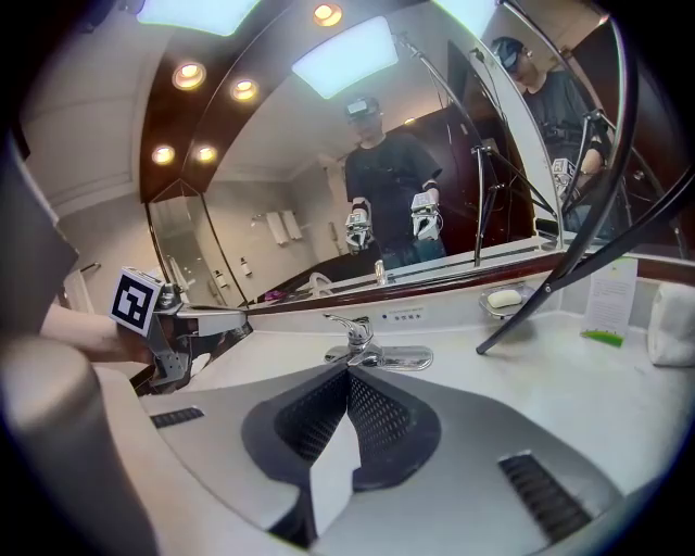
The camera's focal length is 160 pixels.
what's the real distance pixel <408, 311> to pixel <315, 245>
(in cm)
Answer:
Roughly 189.9 cm.
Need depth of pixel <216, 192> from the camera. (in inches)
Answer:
Pixel <216, 192> sits about 46.4 in away.
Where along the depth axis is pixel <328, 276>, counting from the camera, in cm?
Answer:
213.1 cm from the camera.
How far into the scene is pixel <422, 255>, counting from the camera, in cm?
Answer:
Pixel <422, 255> sits about 85.4 cm away.
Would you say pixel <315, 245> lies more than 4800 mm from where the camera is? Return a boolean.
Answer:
false
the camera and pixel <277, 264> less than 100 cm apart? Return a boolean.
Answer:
false
